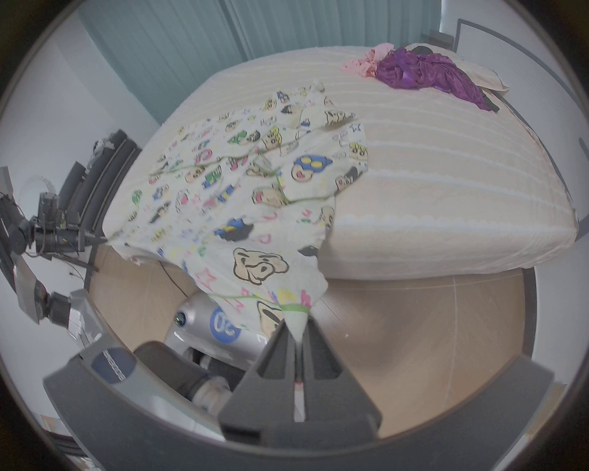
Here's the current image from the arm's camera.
What's the 3D distance the surface at (218, 183) to the surface at (179, 161) (millimeters)?

223 millimeters

What's the 3D distance the surface at (396, 208) to the surface at (236, 159) (millimeters)?

280 millimeters

What's the 3D distance the surface at (192, 135) to the surface at (407, 226) (millimeters)?

601 millimeters

Which of the surface at (179, 161) and the surface at (236, 159) is the camera farther from?

The surface at (179, 161) is deeper.

Distance from camera to the surface at (407, 226): does it exceed 300 millimeters?

no

Find the distance between the surface at (372, 236) and the camera. (Unit: millimeters)

Estimated at 201 millimeters.

Does the surface at (396, 208) sit beyond the 79 millimeters mark from the camera?

yes

